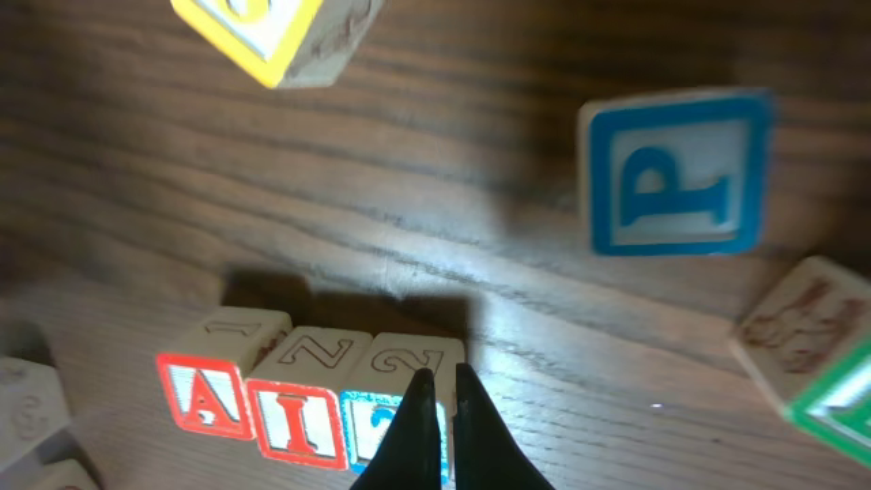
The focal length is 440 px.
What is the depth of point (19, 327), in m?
0.190
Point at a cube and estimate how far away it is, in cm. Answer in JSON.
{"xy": [297, 379], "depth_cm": 12.6}
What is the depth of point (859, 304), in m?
0.089
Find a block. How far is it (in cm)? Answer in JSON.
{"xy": [672, 155], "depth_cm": 8.1}
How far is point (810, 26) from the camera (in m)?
0.093
